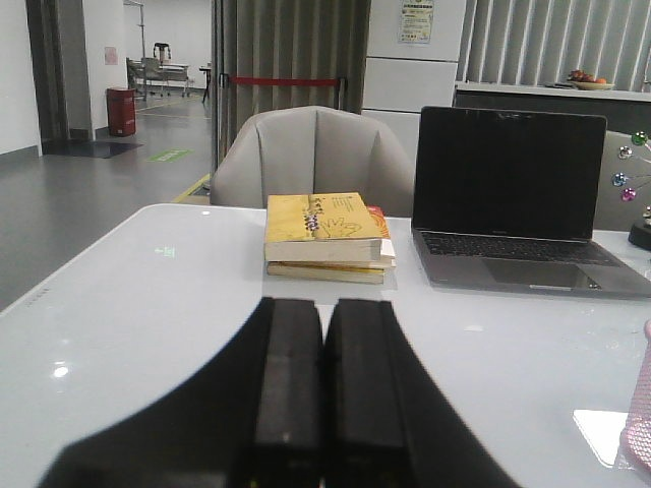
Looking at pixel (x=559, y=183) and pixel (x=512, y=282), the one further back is pixel (x=559, y=183).
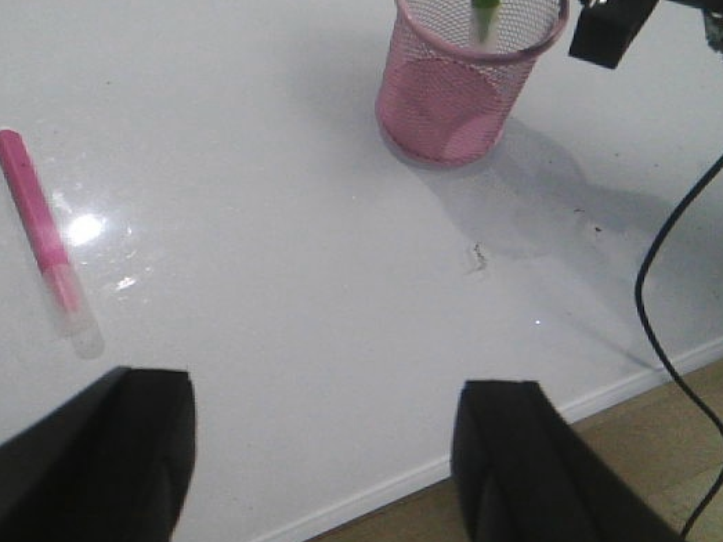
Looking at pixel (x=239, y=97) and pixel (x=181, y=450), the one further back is pixel (x=239, y=97).
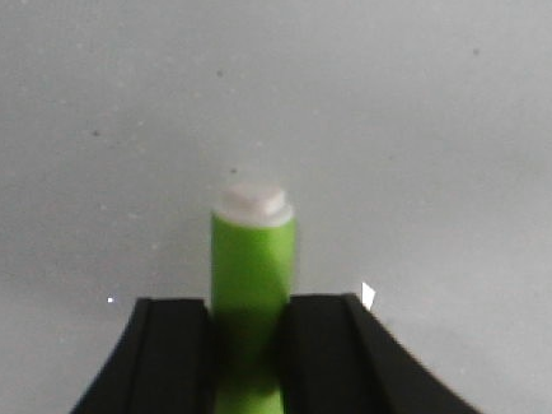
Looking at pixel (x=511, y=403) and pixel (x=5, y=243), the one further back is pixel (x=511, y=403).
